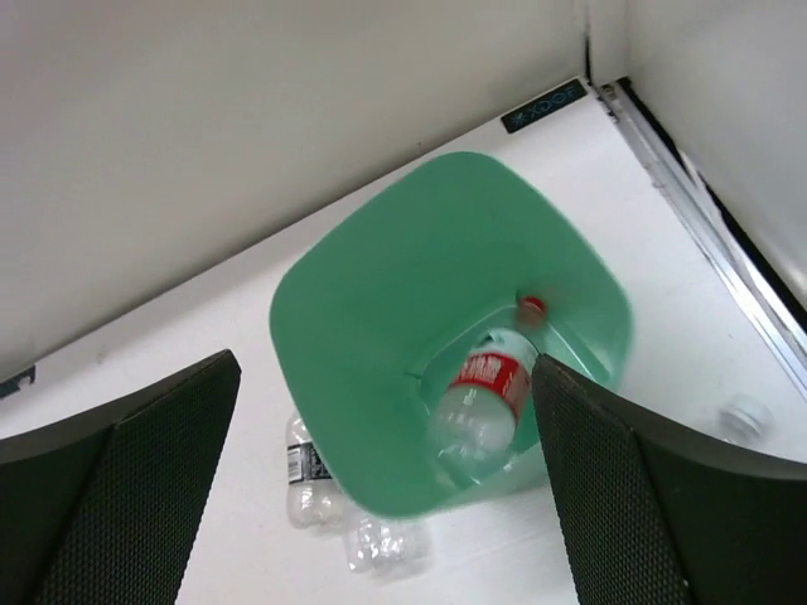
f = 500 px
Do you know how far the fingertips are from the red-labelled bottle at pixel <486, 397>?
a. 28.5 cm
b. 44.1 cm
a
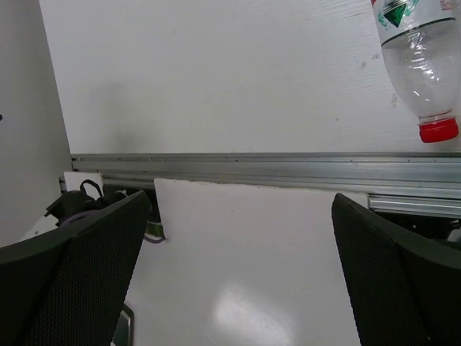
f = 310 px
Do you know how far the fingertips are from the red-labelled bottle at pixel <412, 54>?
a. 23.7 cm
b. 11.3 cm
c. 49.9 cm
a
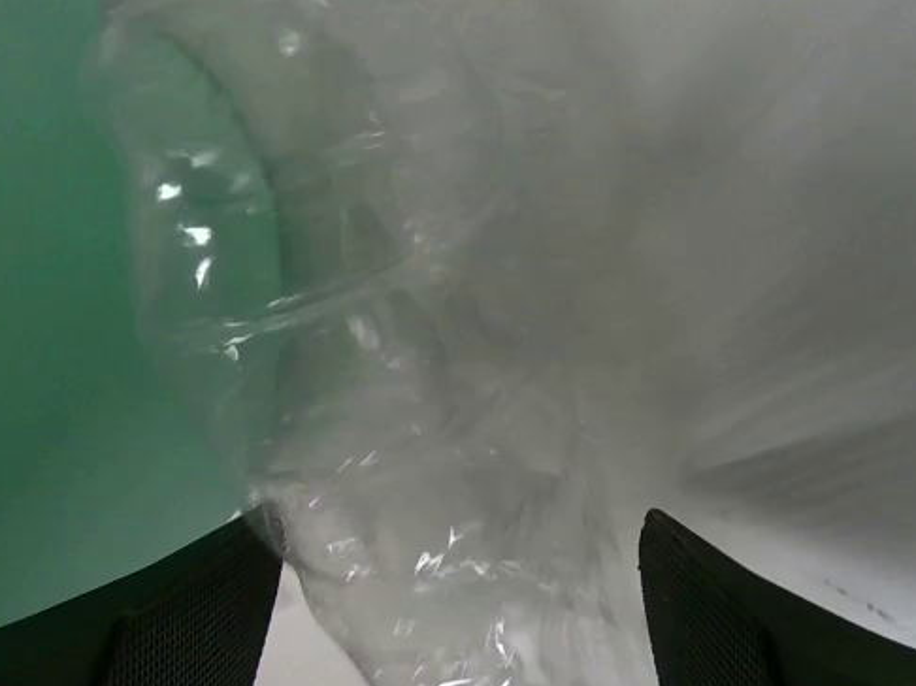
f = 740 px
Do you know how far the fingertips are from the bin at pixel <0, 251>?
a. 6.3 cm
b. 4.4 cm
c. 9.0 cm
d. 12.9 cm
c
